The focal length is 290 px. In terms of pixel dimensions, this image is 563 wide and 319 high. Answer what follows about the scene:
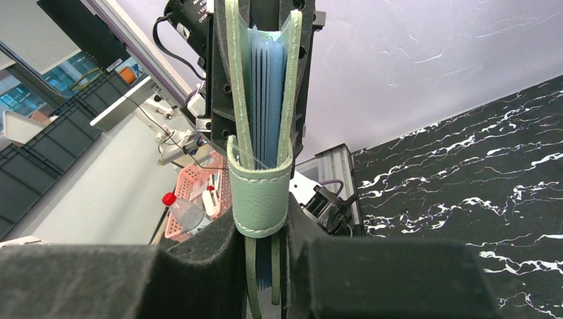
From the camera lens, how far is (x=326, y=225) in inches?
20.52

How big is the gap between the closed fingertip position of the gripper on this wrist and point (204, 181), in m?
0.924

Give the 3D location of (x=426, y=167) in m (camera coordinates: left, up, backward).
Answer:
(-0.318, -0.010, -0.631)

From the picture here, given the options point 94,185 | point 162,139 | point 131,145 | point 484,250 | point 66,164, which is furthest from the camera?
point 131,145

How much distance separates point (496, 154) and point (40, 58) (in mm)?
3404

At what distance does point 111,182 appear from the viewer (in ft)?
7.744

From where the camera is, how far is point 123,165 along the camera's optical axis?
8.279 feet

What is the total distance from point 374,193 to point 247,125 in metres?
0.620

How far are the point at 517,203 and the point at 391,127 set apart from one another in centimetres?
34.6

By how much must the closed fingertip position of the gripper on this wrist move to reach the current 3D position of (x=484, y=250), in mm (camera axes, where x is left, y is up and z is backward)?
(-333, -124, -307)

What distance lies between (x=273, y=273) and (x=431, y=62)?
0.712 metres

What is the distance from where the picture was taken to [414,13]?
0.598 meters

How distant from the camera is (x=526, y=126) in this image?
1.863 feet

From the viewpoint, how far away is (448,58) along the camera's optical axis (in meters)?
0.651

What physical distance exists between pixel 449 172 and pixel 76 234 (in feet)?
7.550

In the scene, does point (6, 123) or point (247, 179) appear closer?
point (247, 179)

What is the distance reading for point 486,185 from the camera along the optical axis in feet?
1.736

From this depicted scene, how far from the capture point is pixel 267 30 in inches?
7.08

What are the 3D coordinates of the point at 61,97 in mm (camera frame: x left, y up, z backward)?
(1939, 572, -2501)

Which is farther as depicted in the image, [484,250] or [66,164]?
[66,164]

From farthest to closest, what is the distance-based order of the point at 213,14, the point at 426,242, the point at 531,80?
1. the point at 531,80
2. the point at 213,14
3. the point at 426,242

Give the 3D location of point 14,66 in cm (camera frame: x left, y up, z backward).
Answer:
(221.8, 79.7, -236.2)

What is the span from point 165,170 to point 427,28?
9.035ft

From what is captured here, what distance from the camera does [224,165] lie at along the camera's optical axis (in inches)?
37.90

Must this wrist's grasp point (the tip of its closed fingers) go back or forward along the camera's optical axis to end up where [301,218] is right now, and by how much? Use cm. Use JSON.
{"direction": "back", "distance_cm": 4.9}

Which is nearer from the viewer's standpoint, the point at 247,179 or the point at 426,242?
the point at 426,242

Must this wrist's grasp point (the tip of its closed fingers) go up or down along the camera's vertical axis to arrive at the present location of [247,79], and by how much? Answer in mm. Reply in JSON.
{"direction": "up", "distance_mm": 41}
